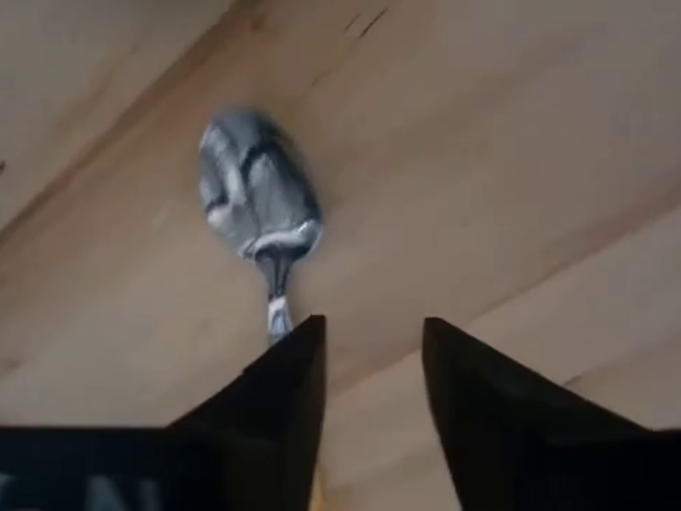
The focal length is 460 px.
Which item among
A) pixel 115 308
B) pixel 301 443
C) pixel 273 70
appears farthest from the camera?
pixel 115 308

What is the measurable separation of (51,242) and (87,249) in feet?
0.047

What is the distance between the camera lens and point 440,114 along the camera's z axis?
15.1cm

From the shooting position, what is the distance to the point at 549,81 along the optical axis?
5.68 inches

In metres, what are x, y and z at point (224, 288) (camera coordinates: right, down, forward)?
(-0.046, 0.013, 0.182)

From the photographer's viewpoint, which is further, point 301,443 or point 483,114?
point 483,114

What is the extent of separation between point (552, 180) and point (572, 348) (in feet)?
0.232

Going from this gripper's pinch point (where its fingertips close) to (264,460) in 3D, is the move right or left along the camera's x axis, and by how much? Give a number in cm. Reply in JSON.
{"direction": "left", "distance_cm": 1.7}

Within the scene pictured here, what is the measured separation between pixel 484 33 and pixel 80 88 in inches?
5.30

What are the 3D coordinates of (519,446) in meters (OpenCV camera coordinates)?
(0.024, 0.026, 0.062)

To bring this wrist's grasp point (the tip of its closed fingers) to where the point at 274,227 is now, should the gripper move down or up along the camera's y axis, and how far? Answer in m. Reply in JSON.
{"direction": "up", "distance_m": 0.030}

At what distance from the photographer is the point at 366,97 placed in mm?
151

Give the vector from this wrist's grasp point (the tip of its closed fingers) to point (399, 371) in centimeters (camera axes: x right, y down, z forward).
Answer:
(1.5, 2.9, 8.4)

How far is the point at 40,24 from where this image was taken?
0.148 metres

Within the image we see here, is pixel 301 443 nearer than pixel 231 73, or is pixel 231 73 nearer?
pixel 301 443

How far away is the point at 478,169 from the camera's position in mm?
157

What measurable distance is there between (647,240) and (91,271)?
0.692 feet

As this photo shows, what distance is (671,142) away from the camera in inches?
5.82

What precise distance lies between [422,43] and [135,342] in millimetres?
164

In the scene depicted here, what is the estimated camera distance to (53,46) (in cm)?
15.1

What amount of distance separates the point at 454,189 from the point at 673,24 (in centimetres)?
7.8

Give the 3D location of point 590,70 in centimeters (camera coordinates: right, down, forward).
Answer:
(7.8, -5.7, 14.2)

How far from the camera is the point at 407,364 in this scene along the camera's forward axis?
0.192m

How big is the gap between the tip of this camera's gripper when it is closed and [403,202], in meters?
0.068

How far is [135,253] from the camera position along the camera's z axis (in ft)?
0.590

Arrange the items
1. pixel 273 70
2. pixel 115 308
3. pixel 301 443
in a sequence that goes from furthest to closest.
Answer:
pixel 115 308 > pixel 273 70 > pixel 301 443
